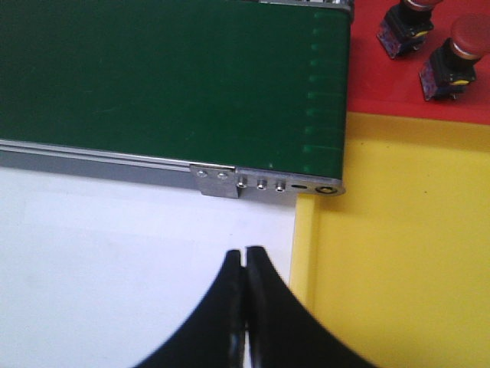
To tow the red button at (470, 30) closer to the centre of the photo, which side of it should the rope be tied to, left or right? Left
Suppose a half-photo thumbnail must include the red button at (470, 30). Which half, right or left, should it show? Right
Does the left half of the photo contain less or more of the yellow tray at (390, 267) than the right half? Less
